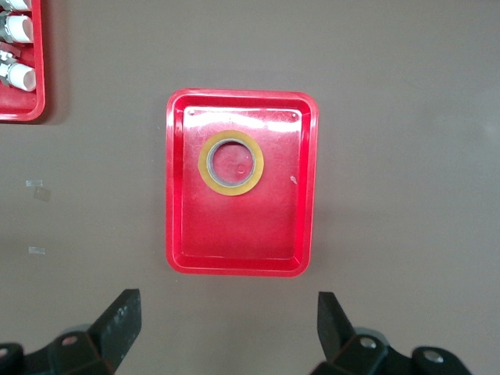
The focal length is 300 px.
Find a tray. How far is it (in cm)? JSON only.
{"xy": [234, 234], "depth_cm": 57.9}
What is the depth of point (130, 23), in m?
0.539
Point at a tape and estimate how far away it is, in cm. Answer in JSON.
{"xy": [203, 163], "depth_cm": 51.8}
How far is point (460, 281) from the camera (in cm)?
58.8
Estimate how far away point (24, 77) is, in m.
0.511
